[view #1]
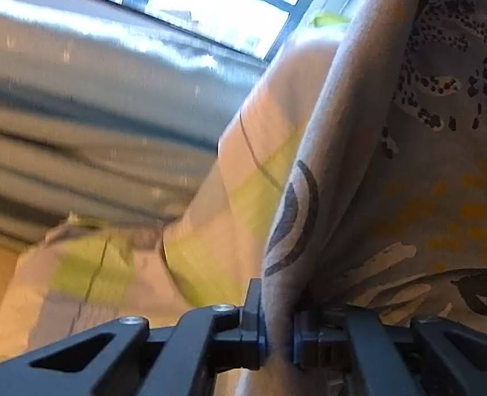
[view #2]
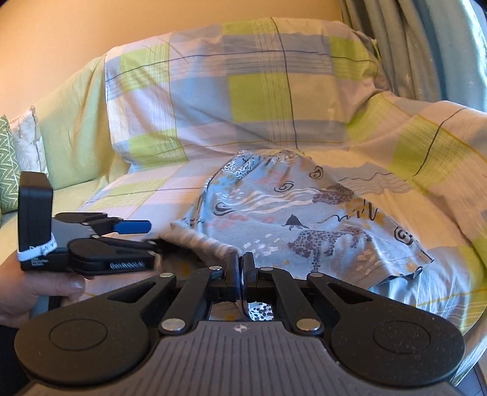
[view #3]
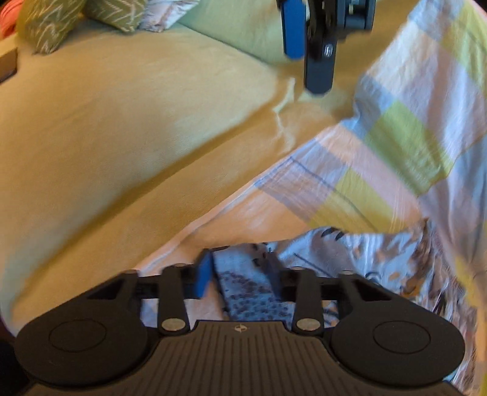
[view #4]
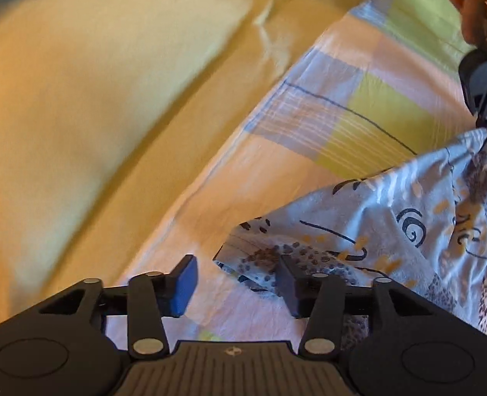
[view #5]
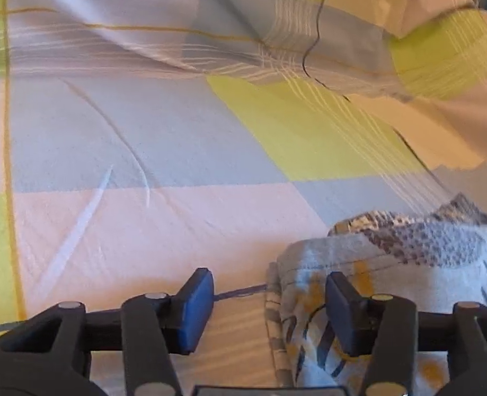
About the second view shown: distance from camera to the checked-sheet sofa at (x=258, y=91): 22.5 inches.
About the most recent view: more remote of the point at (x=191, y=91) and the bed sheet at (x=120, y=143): The point at (x=191, y=91).
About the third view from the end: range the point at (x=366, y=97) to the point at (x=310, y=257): 12.7 inches.
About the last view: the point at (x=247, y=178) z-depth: 9.5 inches.
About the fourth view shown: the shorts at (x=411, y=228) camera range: 6.7 inches.
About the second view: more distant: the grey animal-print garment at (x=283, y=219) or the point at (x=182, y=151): The point at (x=182, y=151).
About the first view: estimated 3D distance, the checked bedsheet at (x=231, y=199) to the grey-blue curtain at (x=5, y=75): 17.1 inches.
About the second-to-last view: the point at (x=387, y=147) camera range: 7.5 inches.
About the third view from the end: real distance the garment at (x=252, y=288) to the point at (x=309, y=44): 5.4 inches.
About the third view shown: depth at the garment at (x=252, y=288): 5.0 inches.
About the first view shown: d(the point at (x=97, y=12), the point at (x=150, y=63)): 8.0 inches.
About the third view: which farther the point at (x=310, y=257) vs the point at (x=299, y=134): The point at (x=299, y=134).
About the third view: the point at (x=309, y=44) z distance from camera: 3.5 inches.
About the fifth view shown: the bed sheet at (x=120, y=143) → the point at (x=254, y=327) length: 5.3 inches.
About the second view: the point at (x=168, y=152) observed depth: 24.7 inches.
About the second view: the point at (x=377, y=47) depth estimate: 19.7 inches.
